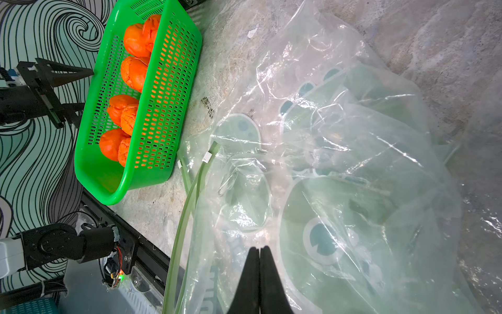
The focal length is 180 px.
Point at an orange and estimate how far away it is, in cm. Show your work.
Pixel: (121, 100)
Edge pixels: (110, 117), (128, 95)
Size in pixels = sqrt((128 - 110)**2 + (117 - 95)**2) = 28 px
Actual size ~ 5.6 cm
Depth = focal length * actual size / size in pixels = 180 * 5.6 / 28 = 36.0 cm
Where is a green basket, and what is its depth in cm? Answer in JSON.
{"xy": [105, 178], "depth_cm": 36.8}
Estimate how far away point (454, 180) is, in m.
0.149
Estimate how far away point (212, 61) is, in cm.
33.9
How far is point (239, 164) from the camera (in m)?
0.252
